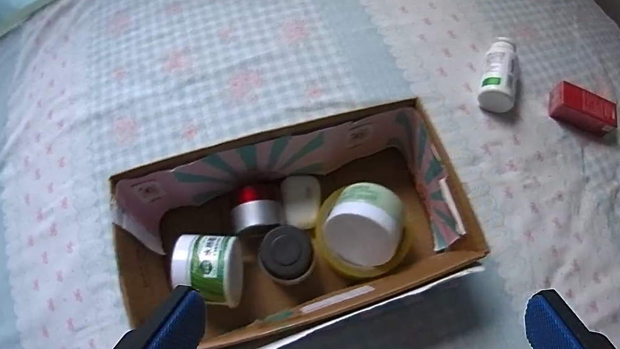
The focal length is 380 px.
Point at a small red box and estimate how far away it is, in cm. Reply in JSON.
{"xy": [575, 106], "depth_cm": 45.1}
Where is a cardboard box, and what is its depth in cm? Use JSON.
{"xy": [389, 143], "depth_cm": 42.2}
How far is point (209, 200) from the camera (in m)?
0.386
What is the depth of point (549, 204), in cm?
43.8
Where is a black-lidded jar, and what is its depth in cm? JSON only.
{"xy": [286, 246], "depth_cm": 34.3}
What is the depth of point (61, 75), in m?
0.421
